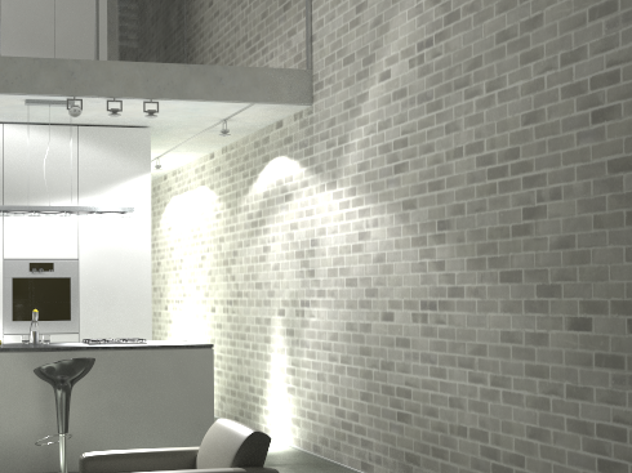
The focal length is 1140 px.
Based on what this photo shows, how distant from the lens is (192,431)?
896 cm

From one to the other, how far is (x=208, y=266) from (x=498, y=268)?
668 centimetres

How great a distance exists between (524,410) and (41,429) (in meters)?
3.84

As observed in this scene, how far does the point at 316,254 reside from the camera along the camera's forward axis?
384 inches

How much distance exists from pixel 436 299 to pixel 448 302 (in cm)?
17

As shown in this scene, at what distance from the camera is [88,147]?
10.7 metres

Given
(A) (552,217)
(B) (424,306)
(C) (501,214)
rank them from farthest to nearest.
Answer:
(B) (424,306) > (C) (501,214) > (A) (552,217)

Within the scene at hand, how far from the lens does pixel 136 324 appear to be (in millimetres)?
10747

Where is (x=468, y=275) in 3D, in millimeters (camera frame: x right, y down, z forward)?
(936, 241, 7206)

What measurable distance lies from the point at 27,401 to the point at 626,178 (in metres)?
4.87

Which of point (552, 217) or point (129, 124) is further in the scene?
point (129, 124)

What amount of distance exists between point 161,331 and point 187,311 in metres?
1.51

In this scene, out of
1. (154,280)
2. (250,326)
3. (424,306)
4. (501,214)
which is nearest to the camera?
(501,214)

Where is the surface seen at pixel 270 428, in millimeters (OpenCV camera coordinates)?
(-439, 1838, 10916)

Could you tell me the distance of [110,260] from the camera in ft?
35.1

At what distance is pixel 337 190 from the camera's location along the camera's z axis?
30.5 ft

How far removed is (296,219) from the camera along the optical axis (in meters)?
10.3

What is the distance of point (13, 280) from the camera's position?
10.4 m

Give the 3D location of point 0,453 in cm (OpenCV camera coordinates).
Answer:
(-238, 164, 843)

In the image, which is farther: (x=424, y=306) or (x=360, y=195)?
(x=360, y=195)

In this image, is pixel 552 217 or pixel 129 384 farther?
pixel 129 384

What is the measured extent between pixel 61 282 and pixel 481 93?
4993 mm

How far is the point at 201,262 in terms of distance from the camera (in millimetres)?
13406
